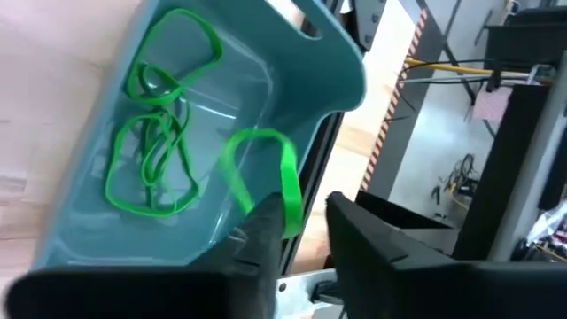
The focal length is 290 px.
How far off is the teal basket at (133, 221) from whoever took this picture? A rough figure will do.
Depth: 19 cm.
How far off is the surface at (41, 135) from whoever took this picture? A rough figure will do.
Depth: 15 cm.
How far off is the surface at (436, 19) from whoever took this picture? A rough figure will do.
Depth: 225 cm.
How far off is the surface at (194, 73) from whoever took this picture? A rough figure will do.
Depth: 19 cm.
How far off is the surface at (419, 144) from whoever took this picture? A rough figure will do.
Depth: 259 cm.
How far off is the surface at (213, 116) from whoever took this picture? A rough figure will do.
Depth: 21 cm.
